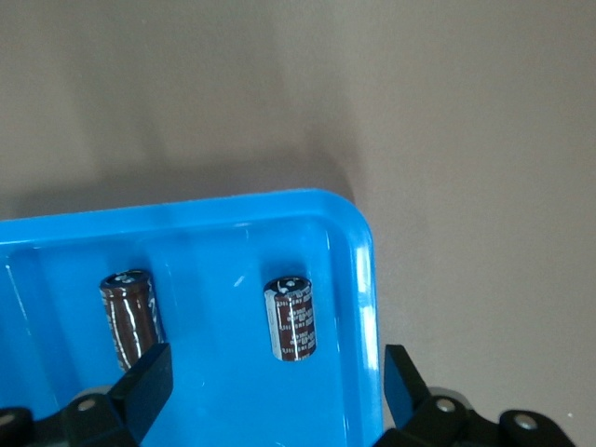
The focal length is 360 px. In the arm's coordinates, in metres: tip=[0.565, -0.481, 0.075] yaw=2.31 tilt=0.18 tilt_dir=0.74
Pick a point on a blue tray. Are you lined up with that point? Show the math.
Blue tray: at (211, 251)
Where the gripper would land: (283, 309)
Error right in the image ≈ -0.047 m
Error up in the image ≈ 0.027 m
Image right, in the arm's axes = (cos(yaw), sin(yaw)) = (cos(2.31), sin(2.31)) = (-0.674, 0.739)
Image up, in the arm's axes = (-sin(yaw), cos(yaw)) = (-0.739, -0.674)
Move = error right · image right + error up · image up = -0.047 · (-0.674, 0.739) + 0.027 · (-0.739, -0.674) = (0.012, -0.053) m
Target = tip + move = (0.565, -0.481) + (0.012, -0.053) = (0.577, -0.534) m
Distance to move = √(0.012² + (-0.053)²) = 0.054 m
Lined up (within 0.02 m)? 0.054 ≥ 0.02, so no
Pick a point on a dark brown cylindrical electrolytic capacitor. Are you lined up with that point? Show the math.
Dark brown cylindrical electrolytic capacitor: at (289, 293)
Where the gripper would land: (283, 309)
Error right in the image ≈ 0.004 m
Error up in the image ≈ 0.010 m
Image right, in the arm's axes = (cos(yaw), sin(yaw)) = (cos(2.31), sin(2.31)) = (-0.674, 0.739)
Image up, in the arm's axes = (-sin(yaw), cos(yaw)) = (-0.739, -0.674)
Move = error right · image right + error up · image up = 0.004 · (-0.674, 0.739) + 0.010 · (-0.739, -0.674) = (-0.010, -0.004) m
Target = tip + move = (0.565, -0.481) + (-0.010, -0.004) = (0.555, -0.485) m
Distance to move = √((-0.010)² + (-0.004)²) = 0.011 m
Lined up (within 0.02 m)? 0.011 < 0.02, so yes
